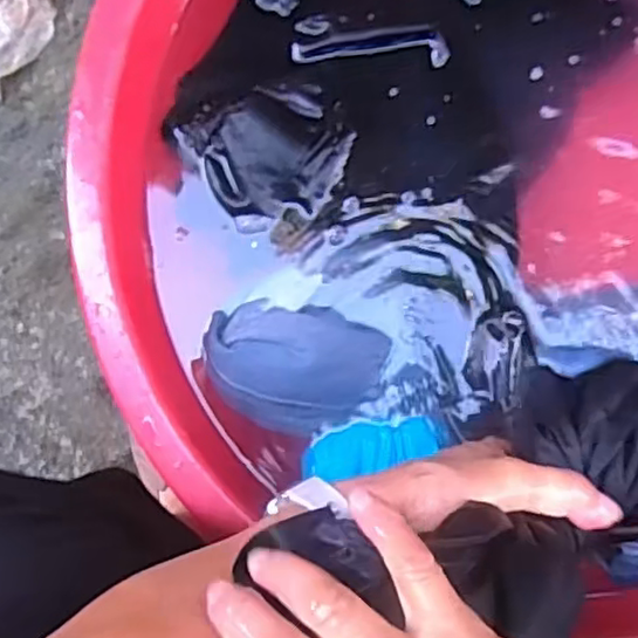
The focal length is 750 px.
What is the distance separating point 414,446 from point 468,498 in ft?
0.682

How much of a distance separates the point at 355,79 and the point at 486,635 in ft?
1.452

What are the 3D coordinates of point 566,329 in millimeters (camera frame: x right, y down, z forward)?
(179, 12, 554)

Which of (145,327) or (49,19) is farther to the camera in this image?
(49,19)

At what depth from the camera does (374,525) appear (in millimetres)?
283

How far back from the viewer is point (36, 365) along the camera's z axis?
0.725 metres

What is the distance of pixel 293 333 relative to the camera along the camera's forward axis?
0.556 m

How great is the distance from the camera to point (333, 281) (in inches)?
22.99

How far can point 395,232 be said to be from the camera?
581 mm

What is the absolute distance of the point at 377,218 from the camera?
583 millimetres

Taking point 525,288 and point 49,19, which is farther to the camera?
point 49,19

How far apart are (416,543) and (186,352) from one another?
1.156ft

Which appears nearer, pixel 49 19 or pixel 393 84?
pixel 393 84

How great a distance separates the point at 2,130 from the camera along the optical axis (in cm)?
74.8

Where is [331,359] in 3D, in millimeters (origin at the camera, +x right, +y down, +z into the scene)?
(9, 34, 556)

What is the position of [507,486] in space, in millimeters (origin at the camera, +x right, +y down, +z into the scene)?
(90, 82, 353)

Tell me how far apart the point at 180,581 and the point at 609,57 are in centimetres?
47.9

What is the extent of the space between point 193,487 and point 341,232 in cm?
22.1

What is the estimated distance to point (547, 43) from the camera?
1.890ft

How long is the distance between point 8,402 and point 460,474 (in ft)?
1.704

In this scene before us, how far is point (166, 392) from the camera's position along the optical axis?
552mm
